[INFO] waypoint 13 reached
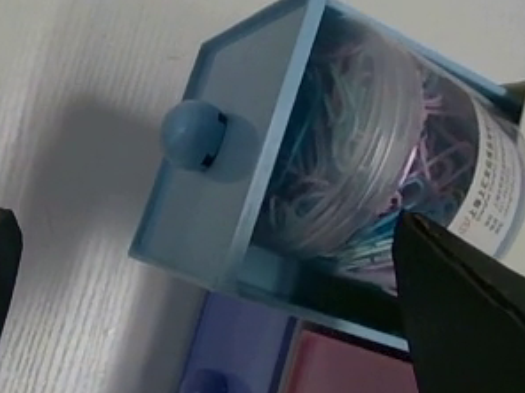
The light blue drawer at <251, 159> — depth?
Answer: 6.3 in
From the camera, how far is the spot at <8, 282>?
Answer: 5.6 in
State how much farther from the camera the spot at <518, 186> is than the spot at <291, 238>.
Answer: 0.9 in
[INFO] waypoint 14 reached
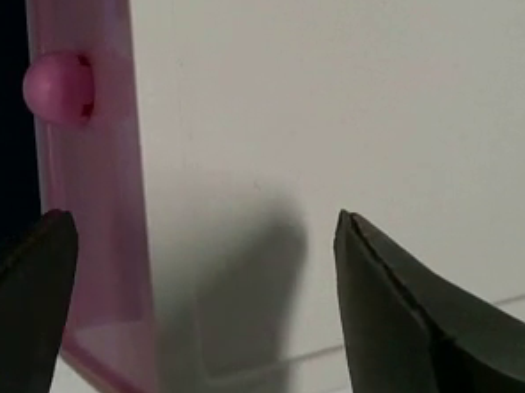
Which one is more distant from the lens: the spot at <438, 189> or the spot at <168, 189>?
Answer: the spot at <438, 189>
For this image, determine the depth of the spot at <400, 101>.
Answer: 6.8 in
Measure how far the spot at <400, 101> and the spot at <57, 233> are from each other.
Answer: 3.5 in
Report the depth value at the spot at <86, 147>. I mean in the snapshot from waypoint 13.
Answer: 11.4 in
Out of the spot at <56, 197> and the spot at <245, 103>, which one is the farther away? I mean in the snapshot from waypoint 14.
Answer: the spot at <56, 197>
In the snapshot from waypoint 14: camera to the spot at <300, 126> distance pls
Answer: 6.2 in
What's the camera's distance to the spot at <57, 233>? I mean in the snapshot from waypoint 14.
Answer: 5.2 in
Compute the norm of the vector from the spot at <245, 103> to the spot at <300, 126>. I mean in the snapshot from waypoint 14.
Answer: 0.6 in
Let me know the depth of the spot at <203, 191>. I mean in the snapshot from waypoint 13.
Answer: 7.0 in
